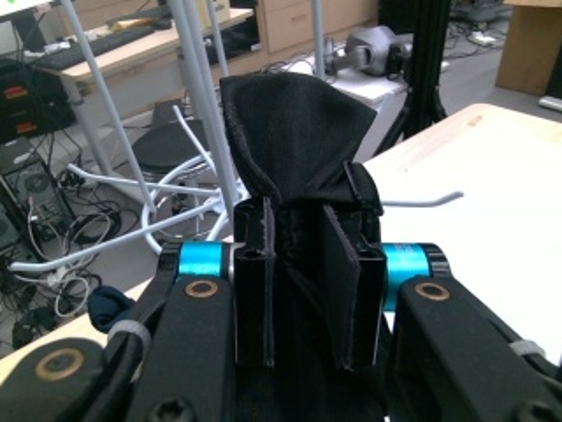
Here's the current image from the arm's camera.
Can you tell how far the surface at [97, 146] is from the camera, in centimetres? 170.0 centimetres
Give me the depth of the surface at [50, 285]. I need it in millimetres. 1304 millimetres
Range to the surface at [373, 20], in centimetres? 317.7 centimetres
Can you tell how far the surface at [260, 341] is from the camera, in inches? 3.1 inches
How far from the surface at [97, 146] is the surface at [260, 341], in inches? 73.0 inches
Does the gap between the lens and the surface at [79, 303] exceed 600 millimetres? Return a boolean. true
